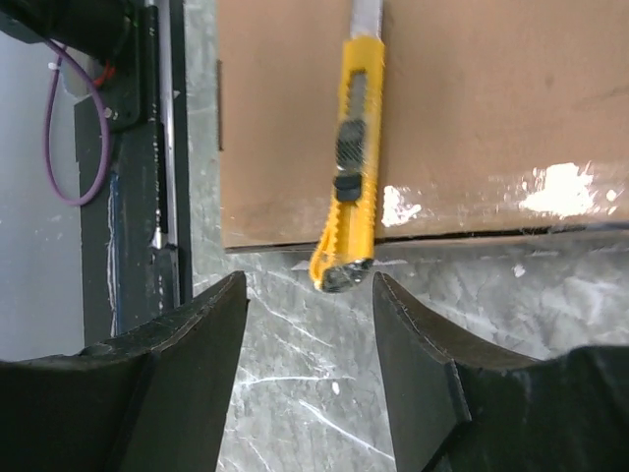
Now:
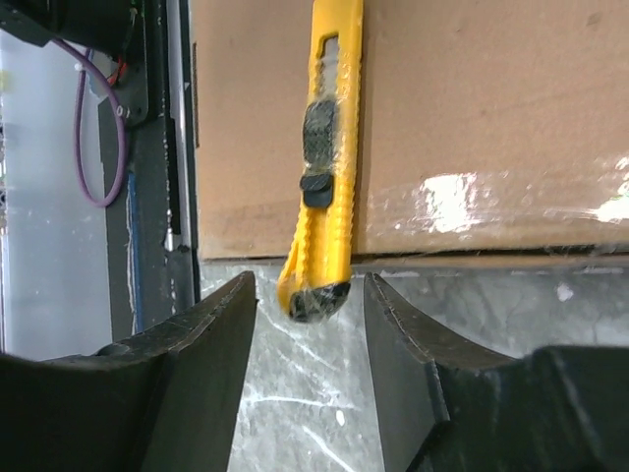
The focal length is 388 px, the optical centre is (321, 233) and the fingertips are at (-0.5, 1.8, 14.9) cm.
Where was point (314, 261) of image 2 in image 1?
[343, 243]
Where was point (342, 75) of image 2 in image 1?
[369, 101]
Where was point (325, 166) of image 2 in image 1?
[356, 169]
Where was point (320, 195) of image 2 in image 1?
[351, 191]
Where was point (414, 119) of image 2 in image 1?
[424, 137]
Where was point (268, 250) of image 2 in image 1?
[295, 238]
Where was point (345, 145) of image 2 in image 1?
[371, 153]
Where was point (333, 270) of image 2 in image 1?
[361, 249]
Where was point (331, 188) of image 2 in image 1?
[360, 186]
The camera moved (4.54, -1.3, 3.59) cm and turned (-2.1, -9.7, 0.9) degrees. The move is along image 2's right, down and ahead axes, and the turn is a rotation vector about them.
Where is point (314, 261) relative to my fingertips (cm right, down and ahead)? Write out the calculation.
Match in image 1: (343, 243)
Lens distortion: small
Corrected for the turn = (343, 243) rotated by (2.1, 9.7, -0.9) degrees = (410, 228)
Shift in x = 410 - 314 = 96 px
Pixels from centre = 410 - 321 = 89 px
Depth = (focal length * move right - pixels from centre * move ahead) / shift = (388 * 4.54 - 89 * 3.59) / 96 = (1761.52 - 319.51) / 96 = 1442.01 / 96 = 15.0 cm
Right of the camera = (x - centre x) * depth / focal length = (314 - 321) * 15.0 / 388 = -0.3 cm
Down from the camera = (y - centre y) * depth / focal length = (261 - 233) * 15.0 / 388 = 1.1 cm
From the fingertips = (right, down, depth) - fingertips = (-0.3, 1.1, 15.0) - (-0.5, 1.8, 14.9) = (0.2, -0.7, 0.1) cm
Between the fingers? maybe
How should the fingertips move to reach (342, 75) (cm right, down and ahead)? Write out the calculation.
Match in image 1: (369, 101)
Lens distortion: small
Corrected for the turn = (369, 101) rotated by (2.1, 9.7, -0.9) degrees = (437, 78)
Shift in x = 437 - 342 = 95 px
Pixels from centre = 437 - 321 = 116 px
Depth = (focal length * move right - pixels from centre * move ahead) / shift = (388 * 4.54 - 116 * 3.59) / 95 = (1761.52 - 416.44) / 95 = 1345.08 / 95 = 14.2 cm
Right of the camera = (x - centre x) * depth / focal length = (342 - 321) * 14.2 / 388 = 0.8 cm
Down from the camera = (y - centre y) * depth / focal length = (75 - 233) * 14.2 / 388 = -5.8 cm
From the fingertips = (right, down, depth) - fingertips = (0.8, -5.8, 14.2) - (-0.5, 1.8, 14.9) = (1.3, -7.6, -0.7) cm
Between the fingers? no
